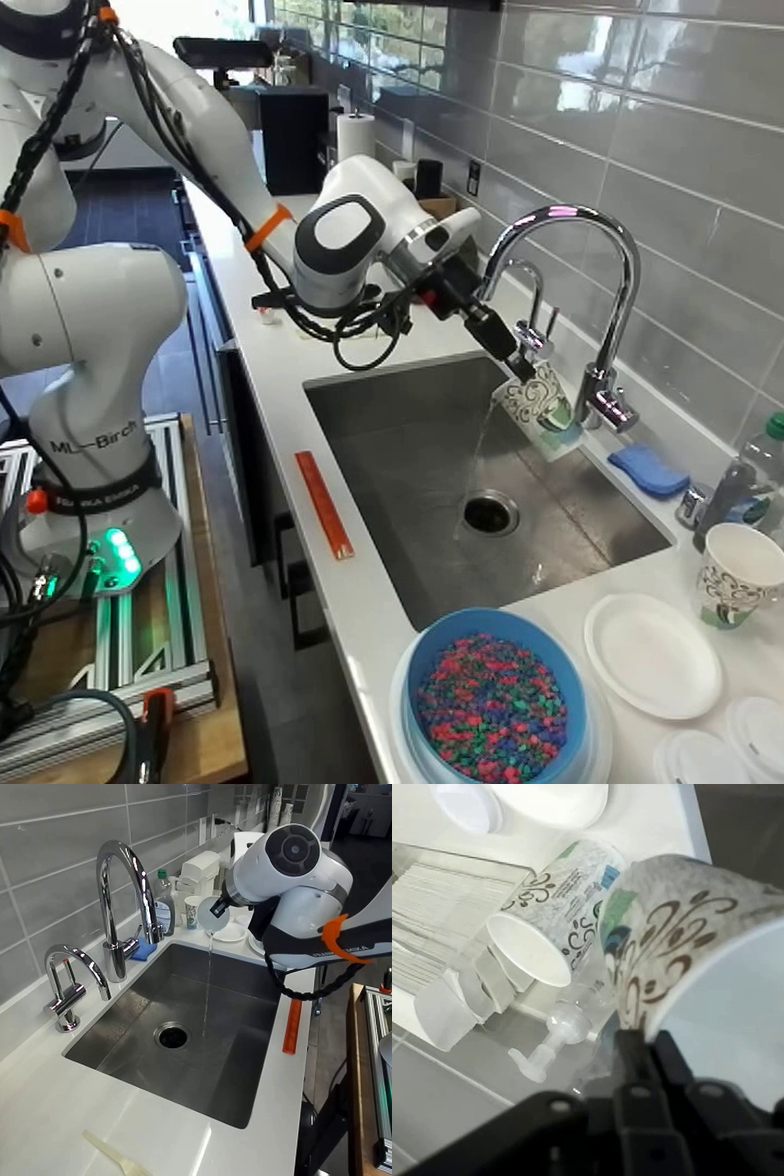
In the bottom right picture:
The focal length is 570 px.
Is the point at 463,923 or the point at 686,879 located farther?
the point at 463,923

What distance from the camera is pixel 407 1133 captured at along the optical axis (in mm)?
586

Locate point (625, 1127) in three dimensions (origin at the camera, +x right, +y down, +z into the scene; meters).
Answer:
(0.007, 0.028, 0.108)

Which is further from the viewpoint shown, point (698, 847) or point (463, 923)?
point (463, 923)

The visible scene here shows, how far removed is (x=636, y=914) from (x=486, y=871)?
480 millimetres

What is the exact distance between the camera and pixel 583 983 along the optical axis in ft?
1.760

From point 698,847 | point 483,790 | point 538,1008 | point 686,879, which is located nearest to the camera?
point 686,879

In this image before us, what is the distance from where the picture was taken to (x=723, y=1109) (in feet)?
0.403

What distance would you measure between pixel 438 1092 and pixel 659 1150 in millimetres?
548

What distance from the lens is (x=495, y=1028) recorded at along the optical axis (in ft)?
2.110

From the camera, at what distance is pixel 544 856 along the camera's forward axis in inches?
22.15

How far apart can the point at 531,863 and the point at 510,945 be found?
0.139 metres

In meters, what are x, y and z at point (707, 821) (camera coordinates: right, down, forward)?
(0.090, -0.119, 0.448)

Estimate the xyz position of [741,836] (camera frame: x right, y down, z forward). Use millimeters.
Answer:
(128, -121, 501)

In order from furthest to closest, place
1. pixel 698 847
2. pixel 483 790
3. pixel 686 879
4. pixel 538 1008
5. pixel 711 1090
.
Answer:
pixel 538 1008
pixel 483 790
pixel 698 847
pixel 686 879
pixel 711 1090

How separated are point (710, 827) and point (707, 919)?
0.310 metres

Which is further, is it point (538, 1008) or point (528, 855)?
point (538, 1008)

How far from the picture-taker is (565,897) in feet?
1.512

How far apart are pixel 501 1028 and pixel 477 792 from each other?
0.845ft

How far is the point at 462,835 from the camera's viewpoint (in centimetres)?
63.2

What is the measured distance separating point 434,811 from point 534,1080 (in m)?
0.322

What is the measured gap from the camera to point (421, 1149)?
566 mm

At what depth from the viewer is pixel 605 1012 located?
1.764 ft
